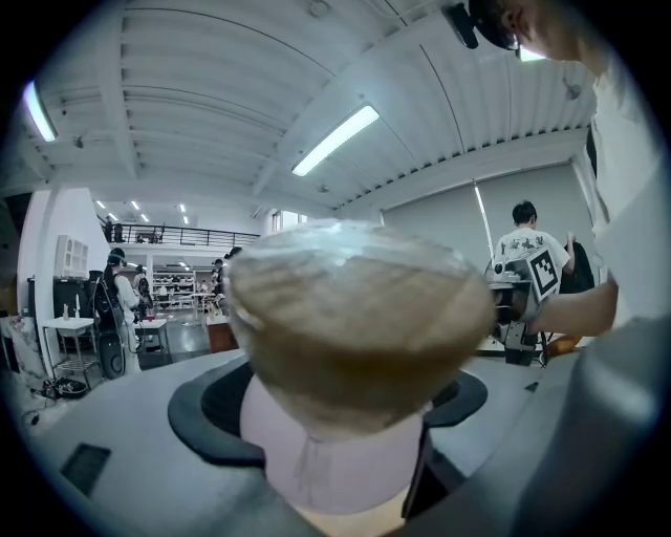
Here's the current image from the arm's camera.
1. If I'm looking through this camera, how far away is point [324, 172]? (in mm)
2252 mm
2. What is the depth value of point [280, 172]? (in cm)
213.3 cm
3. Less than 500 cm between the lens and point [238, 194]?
yes
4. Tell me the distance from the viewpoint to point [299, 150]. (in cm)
173.2 cm
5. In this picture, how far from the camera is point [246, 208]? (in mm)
6174 mm
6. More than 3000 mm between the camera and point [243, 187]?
no
